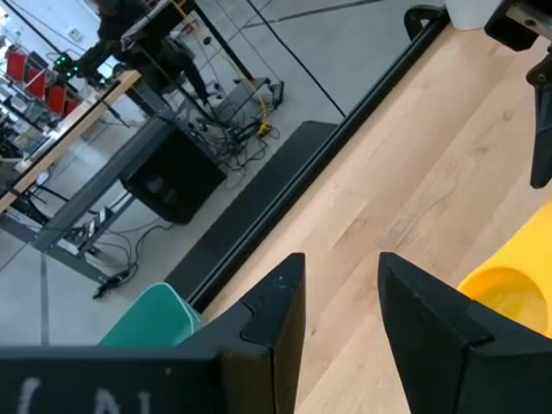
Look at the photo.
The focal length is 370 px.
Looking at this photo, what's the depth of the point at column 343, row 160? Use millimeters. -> about 536mm
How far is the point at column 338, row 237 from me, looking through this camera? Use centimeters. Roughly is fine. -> about 45cm
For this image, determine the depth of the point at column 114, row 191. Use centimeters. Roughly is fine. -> about 310cm
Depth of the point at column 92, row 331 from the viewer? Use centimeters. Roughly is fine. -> about 251cm
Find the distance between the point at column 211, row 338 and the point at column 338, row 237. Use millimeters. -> about 395mm
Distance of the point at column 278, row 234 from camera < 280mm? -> nope
